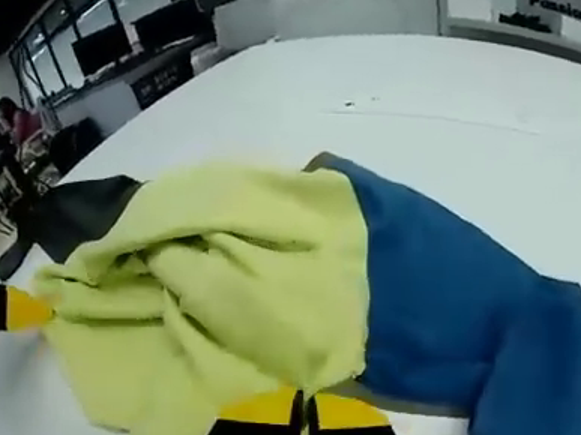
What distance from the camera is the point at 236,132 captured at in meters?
0.402

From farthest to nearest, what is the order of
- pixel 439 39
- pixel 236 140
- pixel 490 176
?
pixel 439 39
pixel 236 140
pixel 490 176

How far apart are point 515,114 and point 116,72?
2.435 metres

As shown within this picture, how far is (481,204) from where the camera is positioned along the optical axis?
0.714 feet

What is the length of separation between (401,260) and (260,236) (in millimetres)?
90

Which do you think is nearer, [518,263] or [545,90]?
[518,263]

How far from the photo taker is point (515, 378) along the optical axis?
0.107m

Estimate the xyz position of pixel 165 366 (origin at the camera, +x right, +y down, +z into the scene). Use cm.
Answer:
(-7.5, 8.7, 16.3)

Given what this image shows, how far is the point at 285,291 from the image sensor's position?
164mm

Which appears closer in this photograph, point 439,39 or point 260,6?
point 439,39

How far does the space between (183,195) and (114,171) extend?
25.8cm

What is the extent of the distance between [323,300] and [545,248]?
0.549ft

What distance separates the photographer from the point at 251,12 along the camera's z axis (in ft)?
6.233

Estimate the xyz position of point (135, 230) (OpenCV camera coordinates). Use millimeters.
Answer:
(-115, 8, 217)

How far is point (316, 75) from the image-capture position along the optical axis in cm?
53.4

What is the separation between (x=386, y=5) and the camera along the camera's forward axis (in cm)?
83.1

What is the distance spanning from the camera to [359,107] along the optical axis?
0.388m

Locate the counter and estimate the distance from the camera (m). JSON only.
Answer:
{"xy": [521, 95], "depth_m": 0.373}
